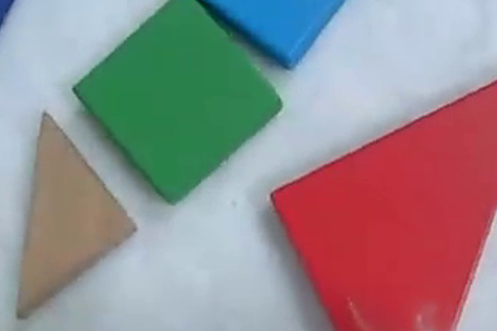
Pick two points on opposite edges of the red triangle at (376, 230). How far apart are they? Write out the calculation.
True size ~ 4.8 cm
Endpoints: (271, 195), (477, 265)
Size in pixels = sqrt((477 - 271)**2 + (265 - 195)**2) = 218 px
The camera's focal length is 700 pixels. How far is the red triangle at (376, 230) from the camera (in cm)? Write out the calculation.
Distance from the camera = focal length * true size / size in pixels = 700 * 4.8 / 218 = 15.4 cm
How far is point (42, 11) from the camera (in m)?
0.167
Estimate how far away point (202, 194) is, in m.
0.164
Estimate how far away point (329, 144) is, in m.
0.161
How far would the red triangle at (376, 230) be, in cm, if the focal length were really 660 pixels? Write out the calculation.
Distance from the camera = focal length * true size / size in pixels = 660 * 4.8 / 218 = 14.5 cm
